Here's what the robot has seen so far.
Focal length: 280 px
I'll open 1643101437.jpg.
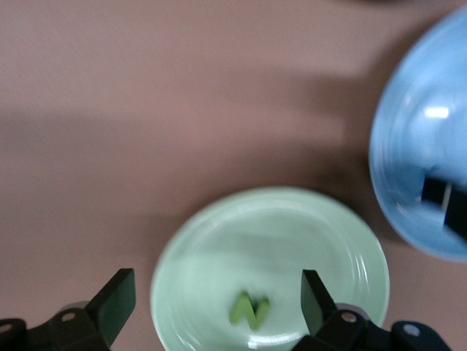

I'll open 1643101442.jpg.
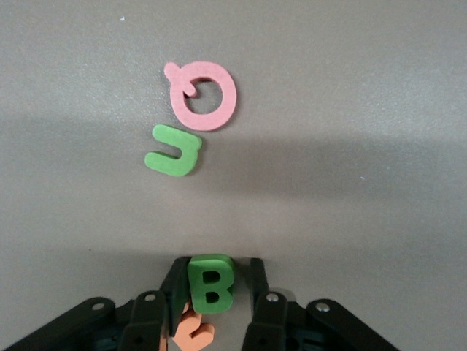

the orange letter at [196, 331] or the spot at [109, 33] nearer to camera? The spot at [109, 33]
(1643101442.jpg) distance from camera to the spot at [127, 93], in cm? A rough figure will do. Approximately 14 cm
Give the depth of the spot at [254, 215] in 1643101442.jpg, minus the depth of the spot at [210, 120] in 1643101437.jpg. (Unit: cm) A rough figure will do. -7 cm
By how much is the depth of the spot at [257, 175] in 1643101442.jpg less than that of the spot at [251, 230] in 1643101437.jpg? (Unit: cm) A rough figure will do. 9 cm
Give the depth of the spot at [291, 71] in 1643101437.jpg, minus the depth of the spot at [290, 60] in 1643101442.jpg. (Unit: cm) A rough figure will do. 7 cm
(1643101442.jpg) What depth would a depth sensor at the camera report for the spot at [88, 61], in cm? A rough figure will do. Approximately 14 cm
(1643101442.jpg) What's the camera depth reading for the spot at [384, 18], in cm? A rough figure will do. Approximately 14 cm
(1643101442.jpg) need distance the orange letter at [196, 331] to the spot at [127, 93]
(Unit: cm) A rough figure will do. Approximately 14 cm
